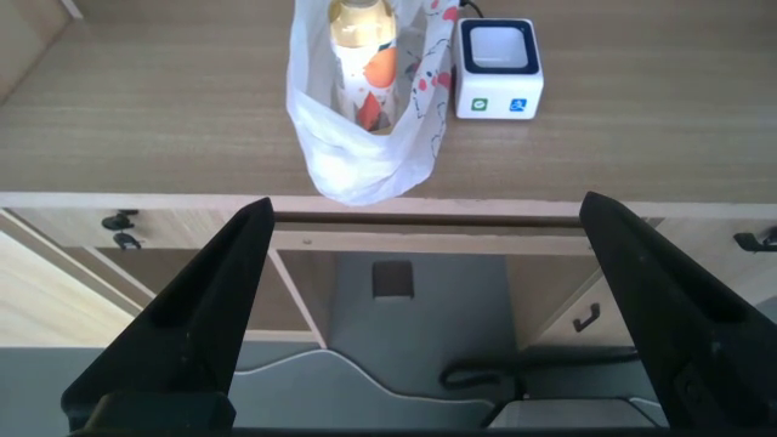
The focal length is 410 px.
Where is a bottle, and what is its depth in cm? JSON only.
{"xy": [362, 20], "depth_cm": 34.9}
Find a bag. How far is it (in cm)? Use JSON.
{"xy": [366, 165], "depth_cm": 34.6}
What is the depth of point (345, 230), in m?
0.511
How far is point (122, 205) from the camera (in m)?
0.439
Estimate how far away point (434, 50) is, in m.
0.377
